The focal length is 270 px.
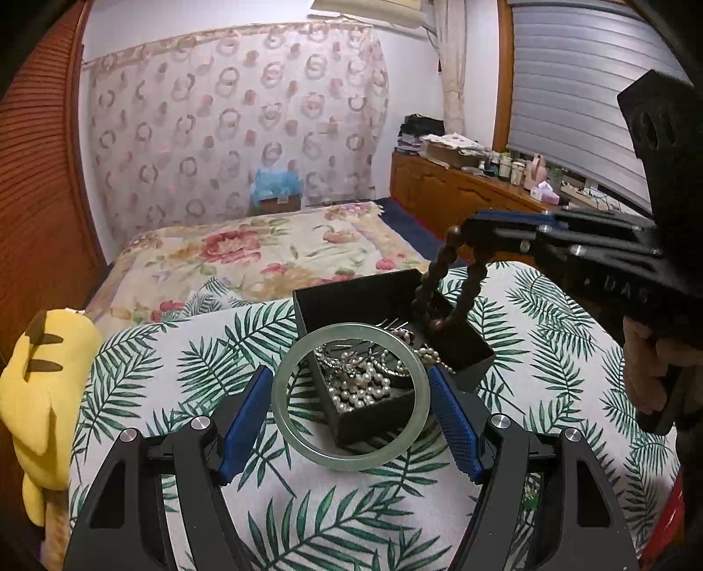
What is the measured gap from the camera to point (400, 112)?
1.818 m

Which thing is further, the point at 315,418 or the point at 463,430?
the point at 315,418

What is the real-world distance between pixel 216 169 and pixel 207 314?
1790 millimetres

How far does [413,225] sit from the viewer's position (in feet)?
4.008

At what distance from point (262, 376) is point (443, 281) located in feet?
0.972

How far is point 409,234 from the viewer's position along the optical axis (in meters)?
1.151

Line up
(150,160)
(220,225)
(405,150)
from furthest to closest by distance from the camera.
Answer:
(405,150), (150,160), (220,225)

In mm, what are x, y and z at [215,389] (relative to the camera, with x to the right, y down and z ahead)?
(-119, 79, 207)

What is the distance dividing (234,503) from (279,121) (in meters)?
2.069

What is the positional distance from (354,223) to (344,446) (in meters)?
1.153

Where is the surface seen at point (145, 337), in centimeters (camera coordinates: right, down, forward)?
(-23.4, 4.4, 24.0)

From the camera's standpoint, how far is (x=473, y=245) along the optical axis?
0.444 ft

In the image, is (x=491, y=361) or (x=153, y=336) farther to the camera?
(x=153, y=336)

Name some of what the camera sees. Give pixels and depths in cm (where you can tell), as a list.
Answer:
- brown bead bracelet (435, 279)
- flowered cover (246, 255): 96.5 cm
- green bangle (349, 459)
- black box (396, 303): 27.2 cm
- table (549, 343): 26.3 cm
- yellow plush toy (40, 395)

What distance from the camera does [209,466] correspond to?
0.058 metres

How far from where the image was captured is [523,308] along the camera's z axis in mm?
314

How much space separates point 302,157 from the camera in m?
1.802

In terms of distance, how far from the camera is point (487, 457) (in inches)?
2.41
